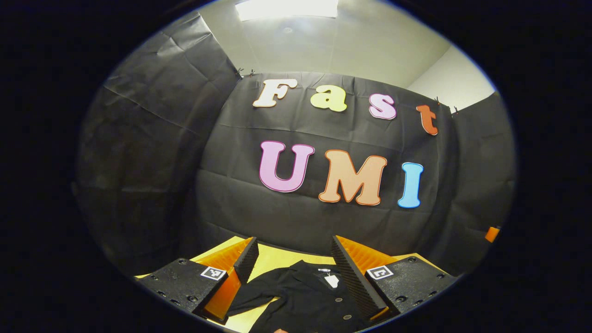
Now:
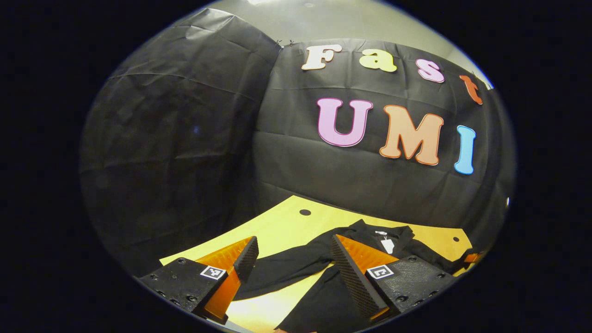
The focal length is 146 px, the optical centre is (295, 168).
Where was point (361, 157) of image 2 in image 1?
[300, 203]
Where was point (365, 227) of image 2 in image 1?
[307, 266]
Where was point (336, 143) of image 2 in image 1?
[276, 188]
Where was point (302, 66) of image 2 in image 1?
[254, 103]
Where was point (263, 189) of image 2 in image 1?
[206, 227]
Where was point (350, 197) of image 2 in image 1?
[291, 239]
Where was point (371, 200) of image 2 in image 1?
[312, 242]
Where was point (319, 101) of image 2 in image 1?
[263, 144]
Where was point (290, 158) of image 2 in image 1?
[230, 200]
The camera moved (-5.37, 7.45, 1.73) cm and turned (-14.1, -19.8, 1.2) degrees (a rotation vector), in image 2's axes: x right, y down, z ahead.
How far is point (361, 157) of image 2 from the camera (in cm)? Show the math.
Same point in image 1: (300, 203)
Lens distortion: too large to triangulate
Estimated depth ≈ 65.1 cm
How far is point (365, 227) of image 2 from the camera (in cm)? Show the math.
Same point in image 1: (307, 266)
Lens distortion: too large to triangulate
Estimated depth ≈ 45.4 cm
